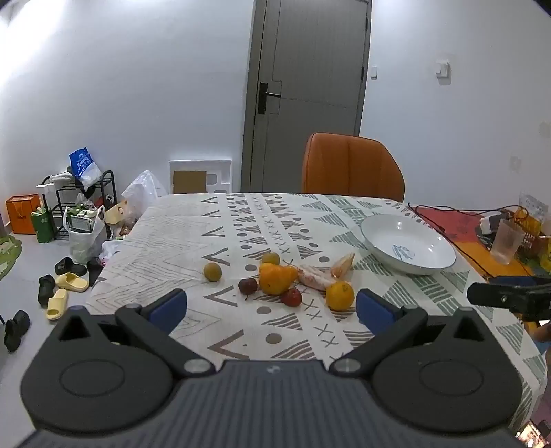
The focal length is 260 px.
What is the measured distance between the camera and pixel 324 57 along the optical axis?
1.558m

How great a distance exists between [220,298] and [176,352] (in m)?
0.275

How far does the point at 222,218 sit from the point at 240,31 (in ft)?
5.263

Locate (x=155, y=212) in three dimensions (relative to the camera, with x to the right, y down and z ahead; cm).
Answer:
(-26.8, -4.0, 54.1)

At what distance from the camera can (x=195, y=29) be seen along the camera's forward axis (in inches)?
51.56

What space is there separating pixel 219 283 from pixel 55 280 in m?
1.569

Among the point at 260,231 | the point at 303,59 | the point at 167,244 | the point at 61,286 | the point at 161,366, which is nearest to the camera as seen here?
the point at 161,366

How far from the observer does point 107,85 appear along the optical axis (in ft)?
4.441

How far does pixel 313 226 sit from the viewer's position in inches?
20.91

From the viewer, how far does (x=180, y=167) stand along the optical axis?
173.4cm

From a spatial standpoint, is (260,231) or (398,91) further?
(398,91)

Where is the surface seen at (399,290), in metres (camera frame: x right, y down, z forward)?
(0.204, 0.098, 0.371)

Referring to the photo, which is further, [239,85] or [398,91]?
[239,85]

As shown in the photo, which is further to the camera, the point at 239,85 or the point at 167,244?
the point at 239,85

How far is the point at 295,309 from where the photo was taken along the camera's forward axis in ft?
1.073

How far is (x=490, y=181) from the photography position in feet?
2.543

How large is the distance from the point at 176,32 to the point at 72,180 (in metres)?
1.317

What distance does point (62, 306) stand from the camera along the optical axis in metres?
1.045

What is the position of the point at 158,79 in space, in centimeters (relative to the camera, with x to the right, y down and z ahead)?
(-79.9, -105.2, 143.5)

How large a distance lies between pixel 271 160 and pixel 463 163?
4.327 feet

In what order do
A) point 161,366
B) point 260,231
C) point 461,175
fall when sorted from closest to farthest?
point 161,366
point 260,231
point 461,175

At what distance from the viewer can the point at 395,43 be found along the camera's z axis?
122.2 cm

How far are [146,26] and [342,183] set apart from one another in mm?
1729
